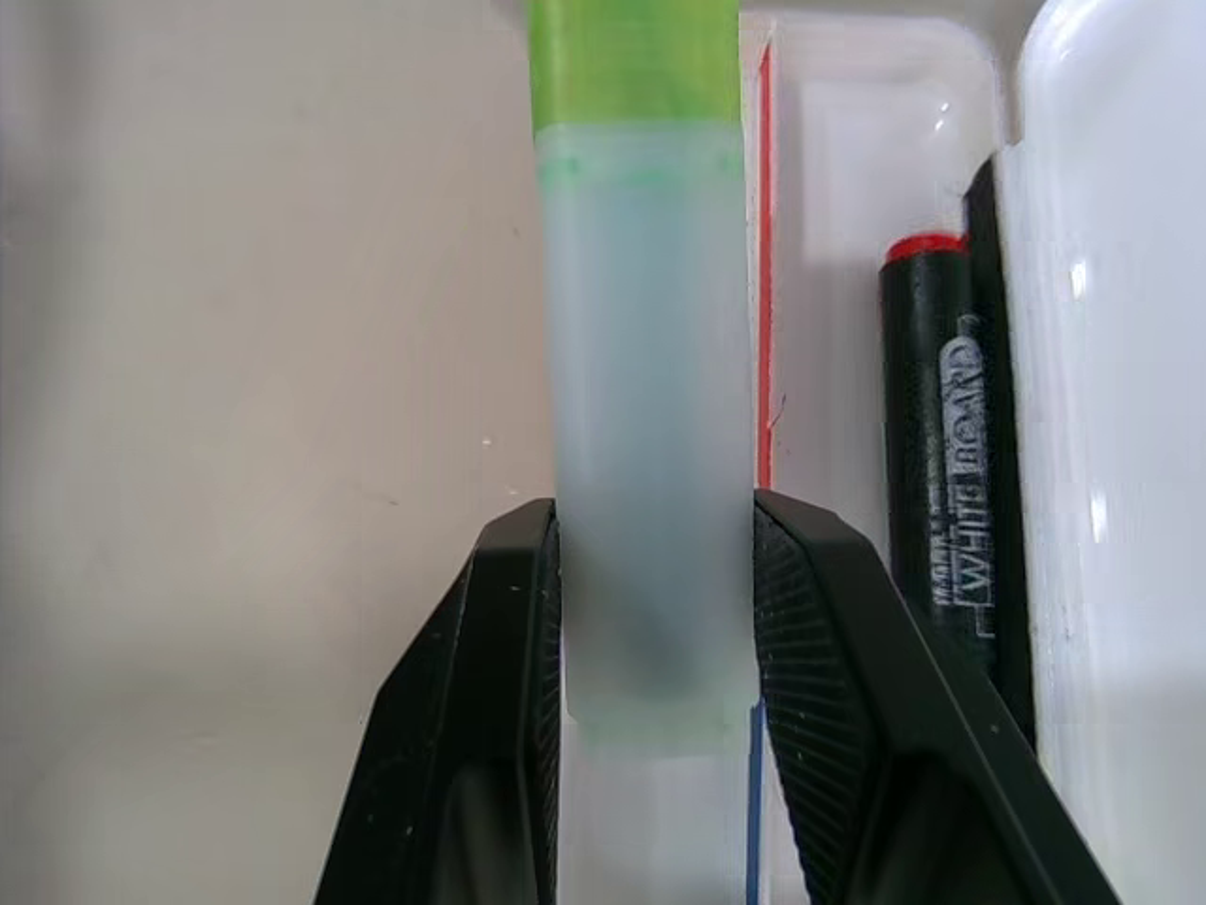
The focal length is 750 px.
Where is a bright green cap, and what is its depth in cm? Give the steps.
Location: (613, 61)
Edges: (531, 66), (737, 60)
Size in pixels = sqrt((737 - 531)^2 + (66 - 60)^2) = 206 px
Actual size ≈ 2.3 cm
Depth = focal length * actual size / size in pixels = 750 * 2.3 / 206 = 8.4 cm
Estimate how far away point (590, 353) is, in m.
0.086
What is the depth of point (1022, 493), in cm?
13.5
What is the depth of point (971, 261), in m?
0.147
